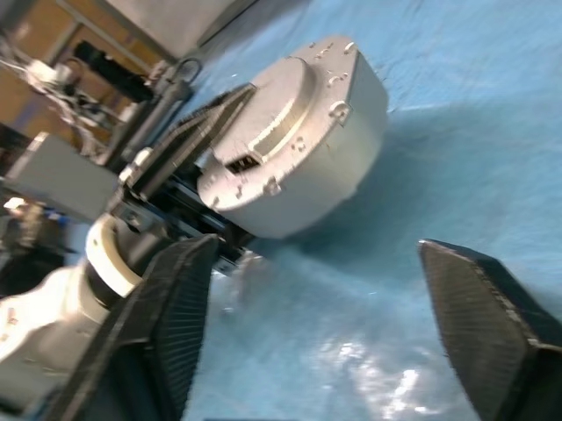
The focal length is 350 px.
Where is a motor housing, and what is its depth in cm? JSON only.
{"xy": [295, 139], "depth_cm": 12.0}
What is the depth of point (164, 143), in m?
0.170
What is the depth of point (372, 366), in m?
0.133
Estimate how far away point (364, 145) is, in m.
0.119
